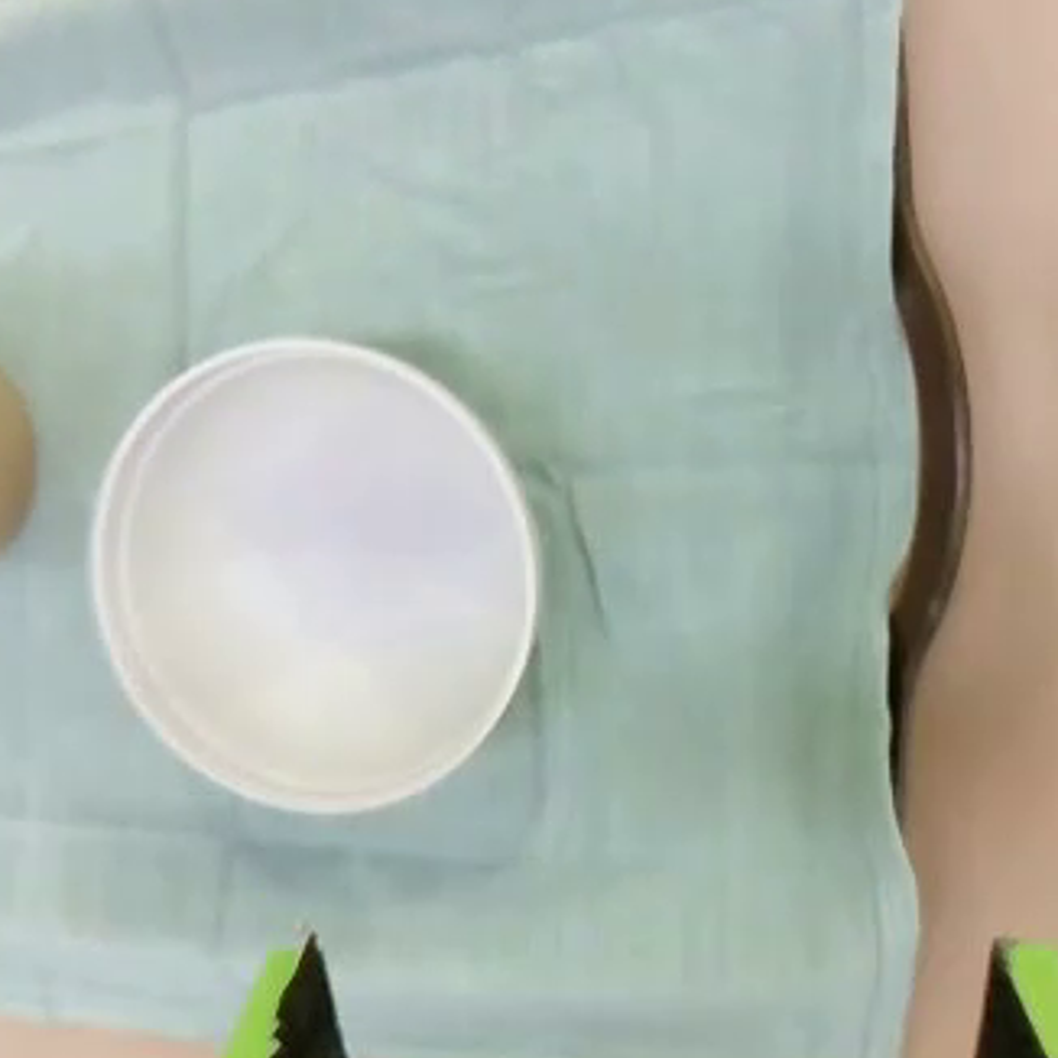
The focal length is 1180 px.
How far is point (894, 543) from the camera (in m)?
0.29
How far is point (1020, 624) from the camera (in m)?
0.31
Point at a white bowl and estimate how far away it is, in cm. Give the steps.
Position in the image: (313, 569)
Edges: (298, 809), (329, 343)
Size in the image = √((329 − 298)² + (809 − 343)²) = 467 px
Actual size ≈ 11.5 cm
Distance from the camera = focal length × actual size / size in the image = 1180 × 11.5 / 467 = 29.1 cm
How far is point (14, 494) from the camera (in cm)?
31.1
